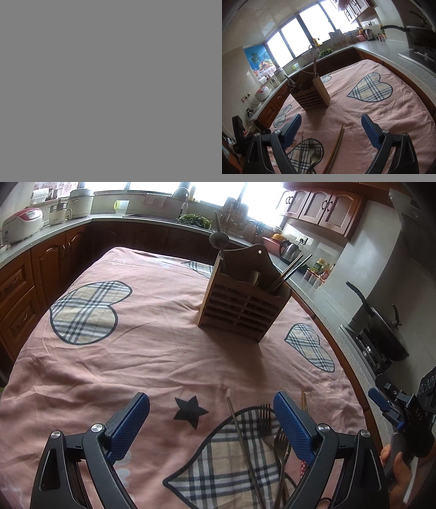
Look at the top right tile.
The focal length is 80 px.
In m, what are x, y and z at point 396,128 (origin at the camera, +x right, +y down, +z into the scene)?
(0.172, 0.095, 0.147)

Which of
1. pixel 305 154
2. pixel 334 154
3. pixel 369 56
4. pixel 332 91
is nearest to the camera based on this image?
pixel 334 154

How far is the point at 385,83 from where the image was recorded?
29.6cm

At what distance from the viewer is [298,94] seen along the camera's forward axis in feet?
1.179

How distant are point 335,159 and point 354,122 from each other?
12.8 centimetres

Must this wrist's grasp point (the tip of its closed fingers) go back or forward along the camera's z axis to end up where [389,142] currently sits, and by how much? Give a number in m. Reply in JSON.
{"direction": "back", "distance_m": 0.078}

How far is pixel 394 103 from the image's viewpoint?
8.32 inches

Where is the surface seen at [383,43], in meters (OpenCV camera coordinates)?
(0.594, -0.550, 0.678)

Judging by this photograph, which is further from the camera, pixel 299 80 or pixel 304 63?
pixel 304 63

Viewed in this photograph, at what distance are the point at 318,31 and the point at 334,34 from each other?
57.9cm

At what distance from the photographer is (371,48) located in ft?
2.129

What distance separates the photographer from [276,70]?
157.9 centimetres

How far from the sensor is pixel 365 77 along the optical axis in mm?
407

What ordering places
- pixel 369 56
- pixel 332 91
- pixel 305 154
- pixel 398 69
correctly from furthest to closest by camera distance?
pixel 369 56 → pixel 332 91 → pixel 398 69 → pixel 305 154

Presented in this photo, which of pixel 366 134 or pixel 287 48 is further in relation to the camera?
pixel 287 48

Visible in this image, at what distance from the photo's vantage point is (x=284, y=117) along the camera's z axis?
0.454 metres

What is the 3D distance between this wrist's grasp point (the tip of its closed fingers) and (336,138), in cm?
14.5

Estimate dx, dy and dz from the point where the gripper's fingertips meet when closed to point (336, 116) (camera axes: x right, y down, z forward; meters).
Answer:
(0.019, 0.056, 0.173)

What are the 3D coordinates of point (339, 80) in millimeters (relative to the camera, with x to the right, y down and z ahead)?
(58, -70, 518)

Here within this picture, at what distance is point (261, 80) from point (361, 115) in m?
2.091

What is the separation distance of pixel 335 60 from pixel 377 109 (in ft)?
4.248

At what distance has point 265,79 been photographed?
4.980 feet

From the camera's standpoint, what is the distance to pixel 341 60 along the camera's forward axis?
1.360 meters

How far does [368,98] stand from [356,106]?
5.3 centimetres

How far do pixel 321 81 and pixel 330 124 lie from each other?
7.43 inches

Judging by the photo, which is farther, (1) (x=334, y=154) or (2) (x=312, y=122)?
(2) (x=312, y=122)

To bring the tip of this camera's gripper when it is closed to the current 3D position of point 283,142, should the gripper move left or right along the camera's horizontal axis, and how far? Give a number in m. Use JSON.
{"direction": "left", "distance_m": 0.049}
